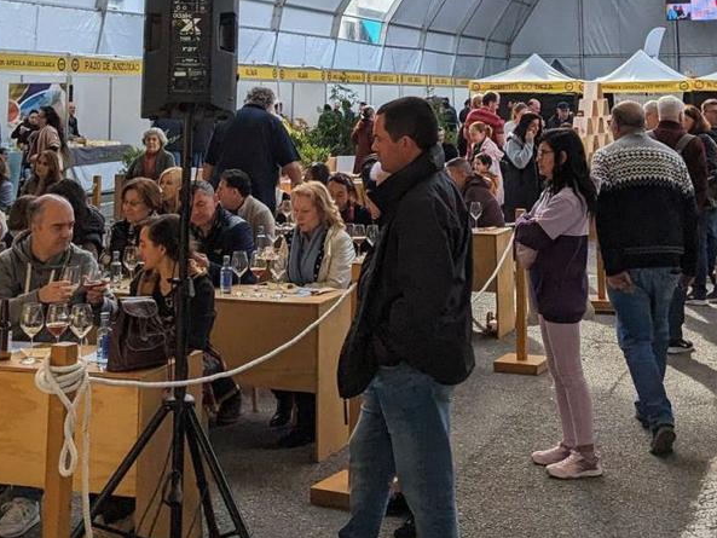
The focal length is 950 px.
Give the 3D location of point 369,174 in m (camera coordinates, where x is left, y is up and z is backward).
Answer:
(-0.10, 0.83, -8.35)

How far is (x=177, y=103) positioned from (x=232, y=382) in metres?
2.07

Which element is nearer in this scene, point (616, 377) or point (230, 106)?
point (230, 106)

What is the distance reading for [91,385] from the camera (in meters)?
3.02

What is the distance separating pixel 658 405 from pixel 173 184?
3.34 metres

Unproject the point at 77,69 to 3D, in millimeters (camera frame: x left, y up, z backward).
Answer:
(4225, 3017, -14439)

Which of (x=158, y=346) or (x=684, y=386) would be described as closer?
(x=158, y=346)

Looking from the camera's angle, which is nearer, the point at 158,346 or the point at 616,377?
the point at 158,346

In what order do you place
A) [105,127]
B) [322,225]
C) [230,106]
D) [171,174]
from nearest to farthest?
1. [230,106]
2. [322,225]
3. [171,174]
4. [105,127]

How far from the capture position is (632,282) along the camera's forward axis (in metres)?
4.40

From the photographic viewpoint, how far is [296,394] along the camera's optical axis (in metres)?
4.83

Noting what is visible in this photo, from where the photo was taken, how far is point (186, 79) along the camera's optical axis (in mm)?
3372

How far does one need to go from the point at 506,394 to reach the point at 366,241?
127 cm

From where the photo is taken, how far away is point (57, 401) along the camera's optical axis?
2.66 meters

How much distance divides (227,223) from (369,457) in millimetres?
2754

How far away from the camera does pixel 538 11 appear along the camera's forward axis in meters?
31.7

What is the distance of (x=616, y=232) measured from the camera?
4.38m

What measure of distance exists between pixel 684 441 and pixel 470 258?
2.21 metres

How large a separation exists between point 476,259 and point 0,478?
4.58 meters

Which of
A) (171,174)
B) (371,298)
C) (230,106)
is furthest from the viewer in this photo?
(171,174)

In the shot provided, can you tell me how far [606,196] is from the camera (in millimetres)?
4405

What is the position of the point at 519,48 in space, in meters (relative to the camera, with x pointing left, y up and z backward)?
(-5.55, 7.59, -32.37)

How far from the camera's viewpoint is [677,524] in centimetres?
364
